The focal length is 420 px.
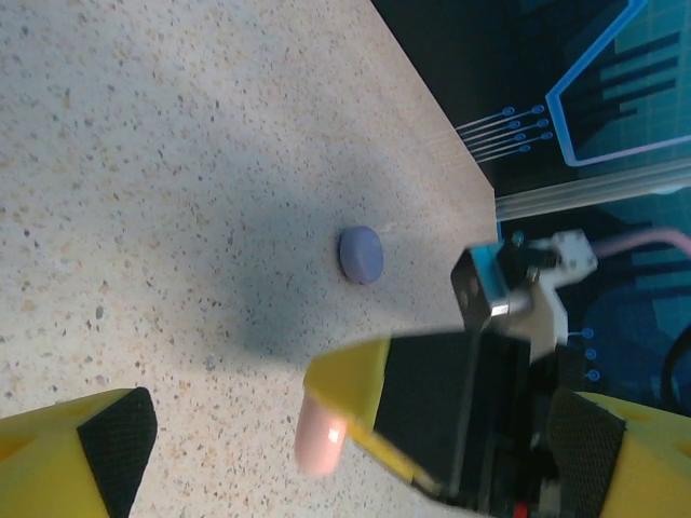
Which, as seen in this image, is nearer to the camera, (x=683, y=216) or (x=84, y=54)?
(x=84, y=54)

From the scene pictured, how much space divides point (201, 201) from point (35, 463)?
0.602 feet

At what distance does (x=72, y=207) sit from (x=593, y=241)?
33.50 inches

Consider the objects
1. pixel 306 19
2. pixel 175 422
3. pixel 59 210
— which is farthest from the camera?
pixel 306 19

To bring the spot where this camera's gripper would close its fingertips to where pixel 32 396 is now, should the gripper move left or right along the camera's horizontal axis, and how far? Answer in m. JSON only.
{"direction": "left", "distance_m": 0.118}

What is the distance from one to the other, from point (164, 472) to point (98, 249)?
0.106 meters

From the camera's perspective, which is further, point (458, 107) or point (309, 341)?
point (458, 107)

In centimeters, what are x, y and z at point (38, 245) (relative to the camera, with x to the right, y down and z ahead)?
(-12.1, -0.5, 16.4)

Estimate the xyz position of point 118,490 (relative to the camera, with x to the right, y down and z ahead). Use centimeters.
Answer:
(-4.5, 4.5, 8.1)

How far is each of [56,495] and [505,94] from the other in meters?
0.674

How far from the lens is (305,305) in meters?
0.297

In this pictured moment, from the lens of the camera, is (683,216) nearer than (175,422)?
No

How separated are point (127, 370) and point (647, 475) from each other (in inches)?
7.44

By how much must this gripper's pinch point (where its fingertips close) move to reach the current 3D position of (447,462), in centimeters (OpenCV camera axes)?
(3.3, 3.4, 4.6)

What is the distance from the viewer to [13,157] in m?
0.161

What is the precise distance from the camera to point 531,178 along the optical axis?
2.675 feet

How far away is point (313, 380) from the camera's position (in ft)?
0.554

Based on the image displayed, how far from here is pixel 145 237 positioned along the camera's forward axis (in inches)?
7.98

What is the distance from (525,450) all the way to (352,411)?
63 millimetres

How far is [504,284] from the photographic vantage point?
204 mm

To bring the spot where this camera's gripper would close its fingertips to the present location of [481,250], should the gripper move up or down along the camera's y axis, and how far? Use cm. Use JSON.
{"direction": "up", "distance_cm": 3.8}

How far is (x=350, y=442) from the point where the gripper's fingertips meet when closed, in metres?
0.247

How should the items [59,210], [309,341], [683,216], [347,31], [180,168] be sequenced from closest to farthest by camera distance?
[59,210], [180,168], [309,341], [347,31], [683,216]

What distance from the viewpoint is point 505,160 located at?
2.503ft

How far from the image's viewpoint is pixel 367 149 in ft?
1.355

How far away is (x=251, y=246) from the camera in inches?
10.30

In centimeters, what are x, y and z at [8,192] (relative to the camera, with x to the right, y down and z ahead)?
(-12.8, -2.5, 15.8)
